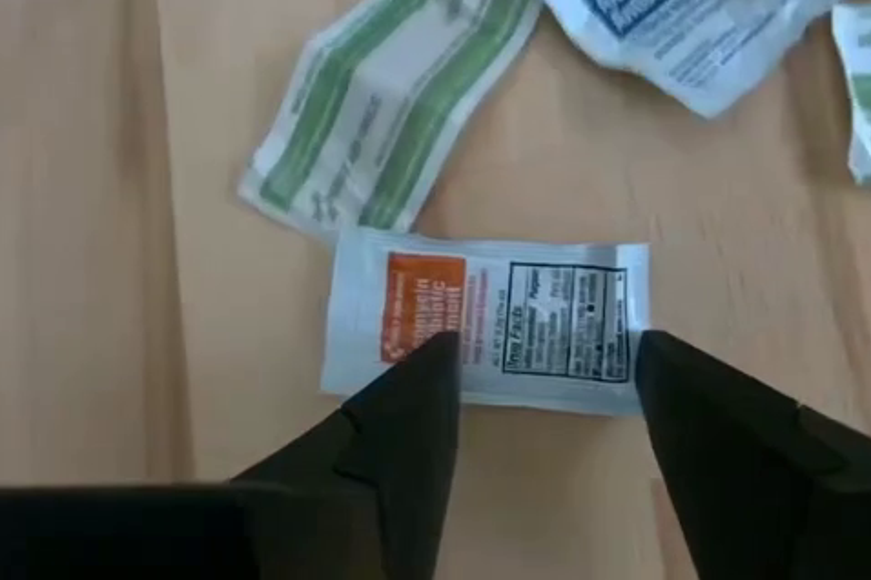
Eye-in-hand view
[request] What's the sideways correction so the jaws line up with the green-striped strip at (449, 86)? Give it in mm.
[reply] Left: 21 mm.
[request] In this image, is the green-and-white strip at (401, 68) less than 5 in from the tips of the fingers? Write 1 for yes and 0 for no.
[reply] 1
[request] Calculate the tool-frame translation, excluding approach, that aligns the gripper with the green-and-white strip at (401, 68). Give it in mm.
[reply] Left: 30 mm and up: 49 mm.
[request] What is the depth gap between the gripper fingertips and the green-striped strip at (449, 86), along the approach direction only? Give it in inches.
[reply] Approx. 0.8 in.
